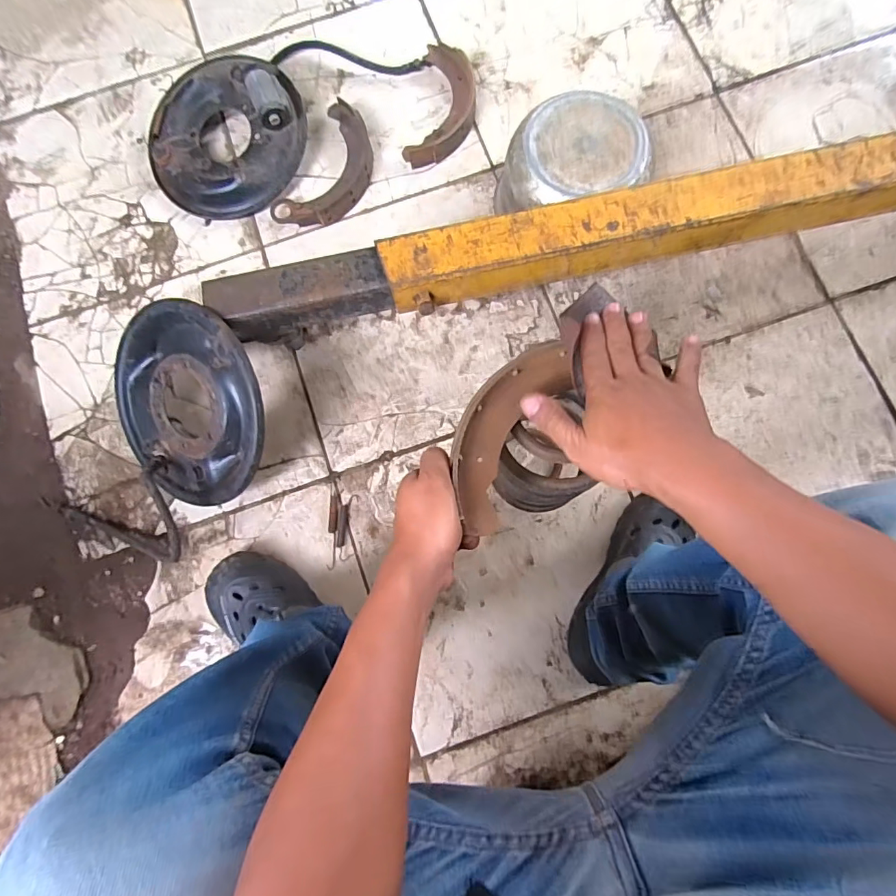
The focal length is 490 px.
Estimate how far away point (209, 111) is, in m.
0.751
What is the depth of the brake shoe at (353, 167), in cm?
80.5
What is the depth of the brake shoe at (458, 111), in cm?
81.1
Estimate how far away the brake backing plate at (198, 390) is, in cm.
65.9
